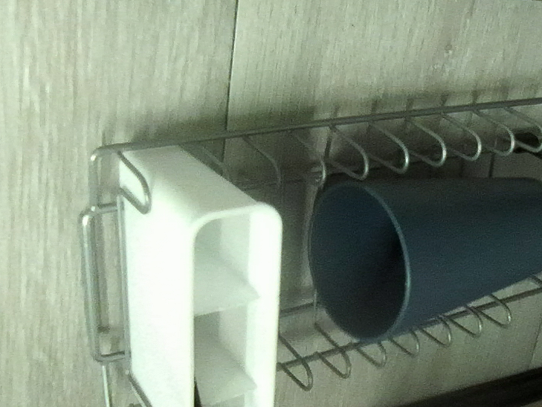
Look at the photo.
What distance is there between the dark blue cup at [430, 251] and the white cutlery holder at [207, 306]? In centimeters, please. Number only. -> 12.5
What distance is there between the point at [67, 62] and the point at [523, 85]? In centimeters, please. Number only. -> 29.4
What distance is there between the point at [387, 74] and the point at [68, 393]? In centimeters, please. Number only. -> 25.5
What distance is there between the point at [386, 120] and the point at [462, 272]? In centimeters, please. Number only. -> 10.9
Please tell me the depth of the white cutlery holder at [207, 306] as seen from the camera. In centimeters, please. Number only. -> 35.9
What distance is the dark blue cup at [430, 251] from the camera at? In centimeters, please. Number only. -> 41.5
